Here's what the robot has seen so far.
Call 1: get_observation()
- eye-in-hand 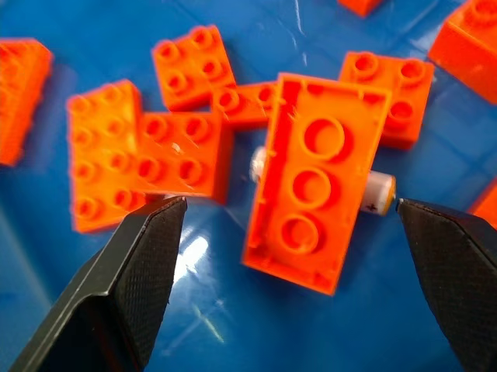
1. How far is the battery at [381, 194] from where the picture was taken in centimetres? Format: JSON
{"value_cm": 10.3}
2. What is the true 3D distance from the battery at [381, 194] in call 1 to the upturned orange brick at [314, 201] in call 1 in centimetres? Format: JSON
{"value_cm": 2.4}
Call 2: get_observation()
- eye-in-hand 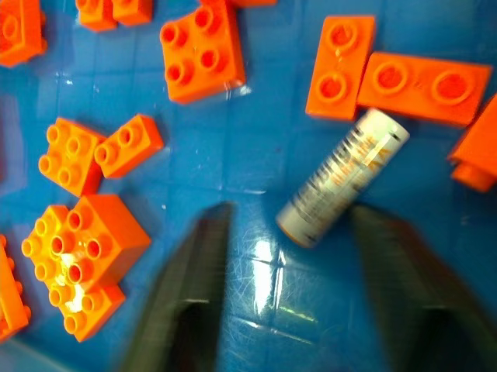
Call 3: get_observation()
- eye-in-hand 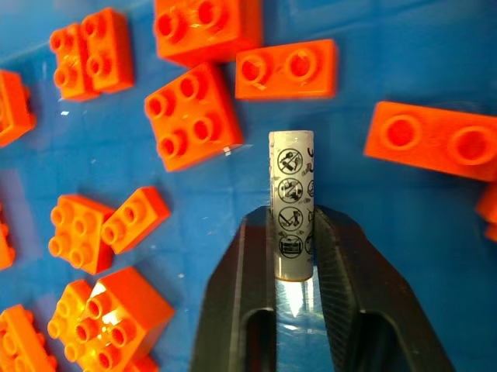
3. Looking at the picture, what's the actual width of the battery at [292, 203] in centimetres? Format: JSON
{"value_cm": 1.3}
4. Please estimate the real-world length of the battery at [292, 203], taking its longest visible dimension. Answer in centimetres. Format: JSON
{"value_cm": 4.7}
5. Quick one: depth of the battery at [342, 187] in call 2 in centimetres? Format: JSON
{"value_cm": 10.1}
